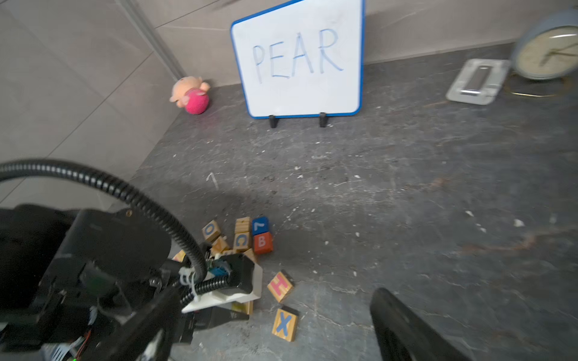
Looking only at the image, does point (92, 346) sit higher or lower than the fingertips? lower
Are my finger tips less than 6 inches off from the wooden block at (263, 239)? no
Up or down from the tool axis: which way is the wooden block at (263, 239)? down
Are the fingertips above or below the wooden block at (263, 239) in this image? below
